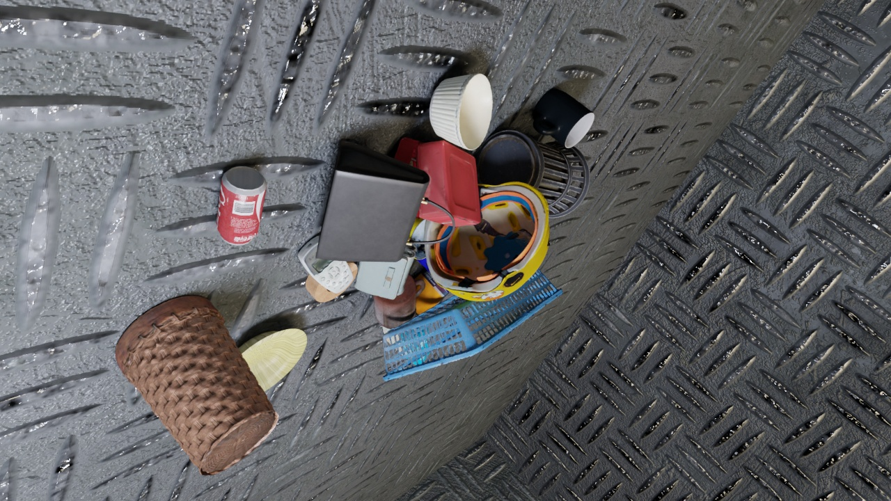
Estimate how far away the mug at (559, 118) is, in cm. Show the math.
Opposite edges: (536, 103), (587, 134)
True size ≈ 11.8 cm
Size in pixels = √((587 - 536)² + (134 - 103)²) = 60 px
Focal length ≈ 640 px
Depth = focal length · true size / size in pixels = 640 · 11.8 / 60 = 125.9 cm
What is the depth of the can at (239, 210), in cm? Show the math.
Opposite edges: (245, 166), (236, 245)
True size ≈ 10.2 cm
Size in pixels = √((245 - 236)² + (245 - 166)²) = 80 px
Depth = focal length · true size / size in pixels = 640 · 10.2 / 80 = 81.6 cm
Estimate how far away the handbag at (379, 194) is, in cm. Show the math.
Opposite edges: (355, 143), (329, 260)
True size ≈ 18.1 cm
Size in pixels = √((355 - 329)² + (260 - 143)²) = 120 px
Depth = focal length · true size / size in pixels = 640 · 18.1 / 120 = 96.5 cm
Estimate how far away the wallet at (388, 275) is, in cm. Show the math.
Opposite edges: (358, 265), (412, 265)
True size ≈ 9.9 cm
Size in pixels = 412 - 358 = 54 px
Depth = focal length · true size / size in pixels = 640 · 9.9 / 54 = 117.3 cm
